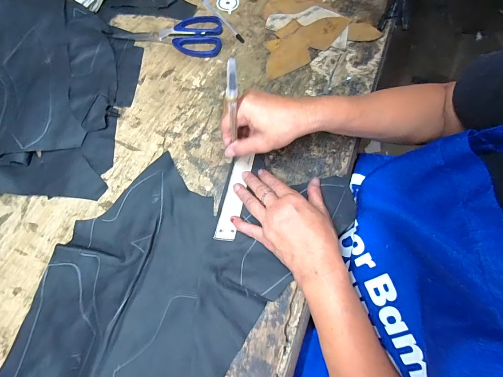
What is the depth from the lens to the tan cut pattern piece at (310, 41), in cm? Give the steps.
Edges: (269, 79), (347, 18)
True size parallel to the image plane ≈ 16.7 cm
Size in the image = √((347 - 269)² + (79 - 18)²) = 99 px
Focal length ≈ 280 px
Distance from the camera = focal length × true size / size in the image = 280 × 16.7 / 99 = 47.2 cm
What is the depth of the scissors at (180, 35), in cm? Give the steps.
Edges: (110, 32), (223, 32)
True size parallel to the image plane ≈ 18.9 cm
Size in the image = 223 - 110 = 113 px
Distance from the camera = focal length × true size / size in the image = 280 × 18.9 / 113 = 46.8 cm
